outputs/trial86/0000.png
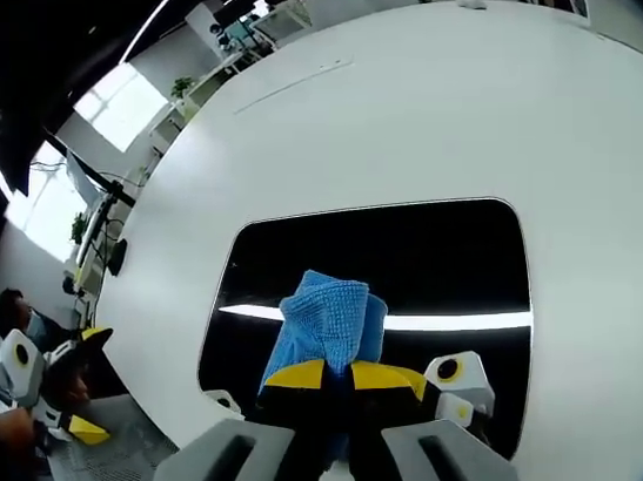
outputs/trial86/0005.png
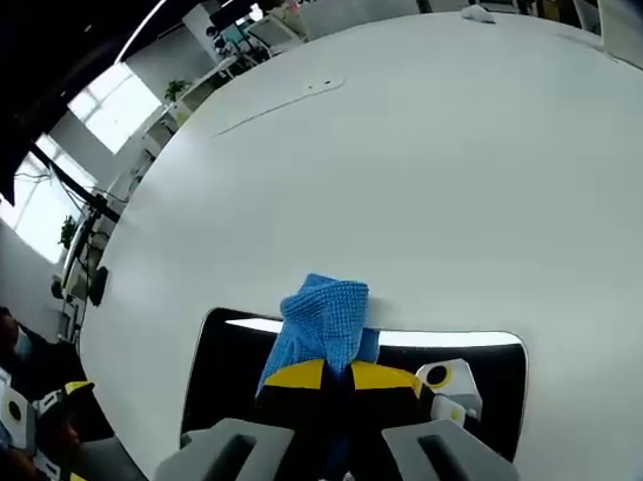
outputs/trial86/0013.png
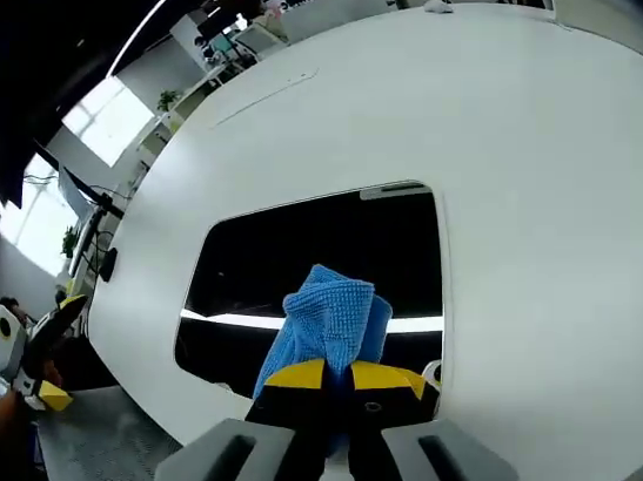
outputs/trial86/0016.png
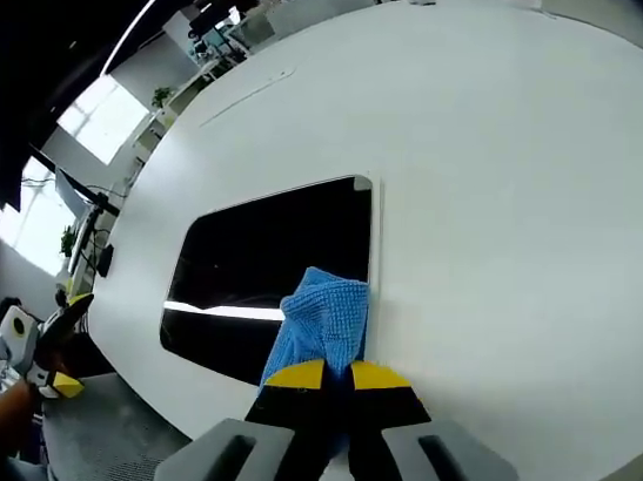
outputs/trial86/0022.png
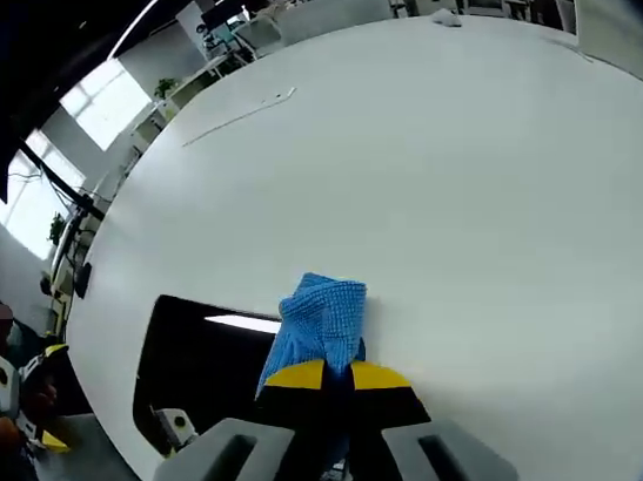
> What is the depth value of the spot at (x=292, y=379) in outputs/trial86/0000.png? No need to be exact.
8 centimeters.
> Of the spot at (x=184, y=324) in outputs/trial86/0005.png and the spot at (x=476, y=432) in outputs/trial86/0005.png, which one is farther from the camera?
The spot at (x=184, y=324) in outputs/trial86/0005.png.
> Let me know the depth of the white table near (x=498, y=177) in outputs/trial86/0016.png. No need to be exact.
13 centimeters.
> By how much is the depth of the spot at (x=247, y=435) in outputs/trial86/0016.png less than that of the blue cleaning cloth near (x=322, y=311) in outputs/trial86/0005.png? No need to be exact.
6 centimeters.
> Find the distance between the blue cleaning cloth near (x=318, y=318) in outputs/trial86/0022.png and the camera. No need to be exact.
11 centimeters.
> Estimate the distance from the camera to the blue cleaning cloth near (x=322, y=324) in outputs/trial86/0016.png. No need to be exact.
11 centimeters.
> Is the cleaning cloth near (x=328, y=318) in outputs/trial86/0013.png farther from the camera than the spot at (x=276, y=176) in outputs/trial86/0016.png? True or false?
False.
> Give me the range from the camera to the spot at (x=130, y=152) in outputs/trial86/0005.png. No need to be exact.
348 centimeters.
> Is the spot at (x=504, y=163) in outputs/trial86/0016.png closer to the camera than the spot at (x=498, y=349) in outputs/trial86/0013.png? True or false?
False.
